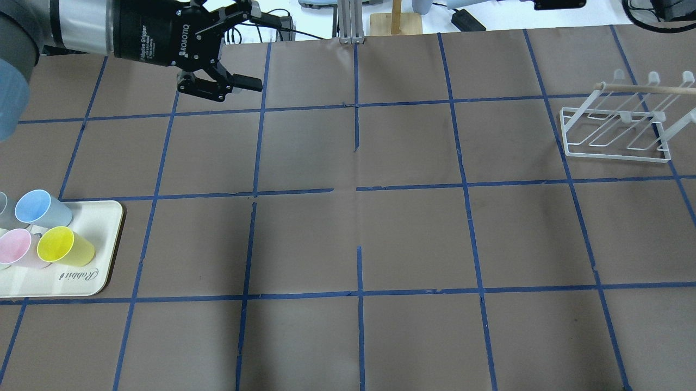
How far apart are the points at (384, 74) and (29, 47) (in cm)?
80.5
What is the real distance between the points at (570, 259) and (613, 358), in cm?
19.4
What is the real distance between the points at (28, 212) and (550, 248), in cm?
114.1
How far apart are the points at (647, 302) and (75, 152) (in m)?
1.348
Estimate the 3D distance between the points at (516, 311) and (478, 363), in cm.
12.8
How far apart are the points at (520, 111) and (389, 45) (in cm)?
39.3
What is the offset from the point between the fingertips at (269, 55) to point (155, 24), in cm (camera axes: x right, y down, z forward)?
-9.9, 0.1, -9.2
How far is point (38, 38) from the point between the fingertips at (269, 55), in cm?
23.2
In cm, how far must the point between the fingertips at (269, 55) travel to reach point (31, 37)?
23.6
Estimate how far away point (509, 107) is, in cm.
95.1
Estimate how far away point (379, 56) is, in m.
1.043
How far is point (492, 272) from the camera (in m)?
0.792
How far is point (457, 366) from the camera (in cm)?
71.7
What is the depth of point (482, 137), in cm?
92.2
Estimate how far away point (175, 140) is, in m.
0.971
